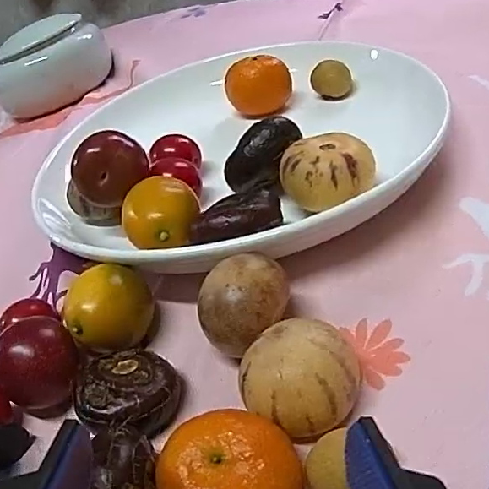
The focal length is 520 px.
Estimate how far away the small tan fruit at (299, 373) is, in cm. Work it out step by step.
Actual size ≈ 3.9 cm
Edge pixels: (252, 343), (351, 407)
Apparent size = √((351 - 252)² + (407 - 343)²) = 118 px
Distance from the camera = focal length × actual size / apparent size = 520 × 3.9 / 118 = 17.2 cm
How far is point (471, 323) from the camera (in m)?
0.19
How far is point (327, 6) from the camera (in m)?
0.49
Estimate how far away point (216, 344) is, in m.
0.20
